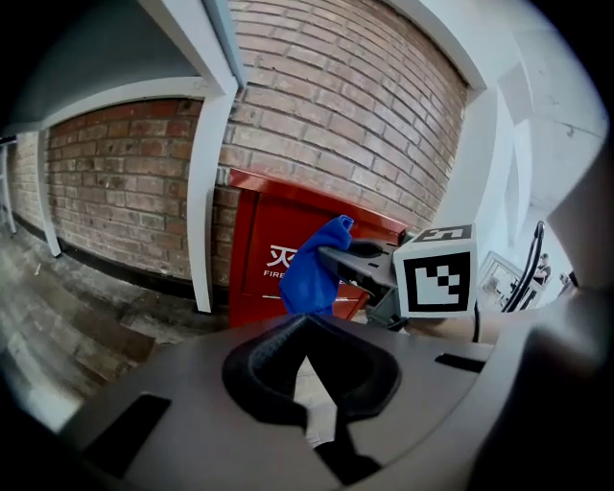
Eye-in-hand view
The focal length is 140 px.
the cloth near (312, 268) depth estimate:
21.8 cm
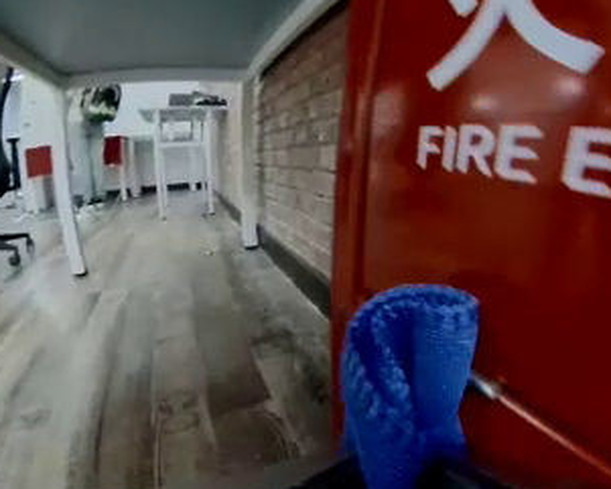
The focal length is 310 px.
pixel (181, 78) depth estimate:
112.9 cm
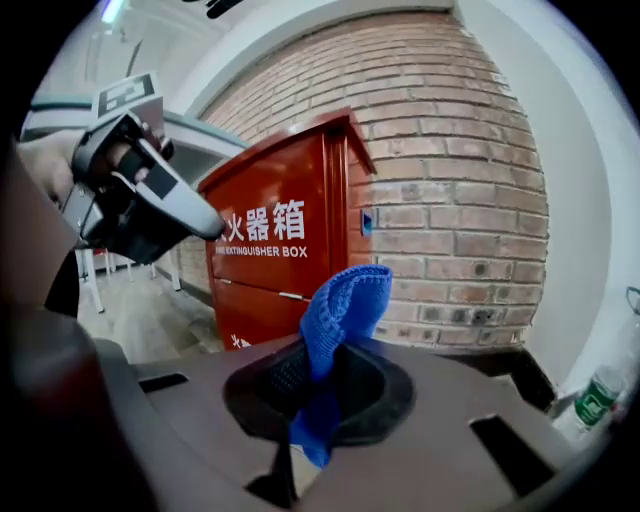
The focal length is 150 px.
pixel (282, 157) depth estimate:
17.1 cm
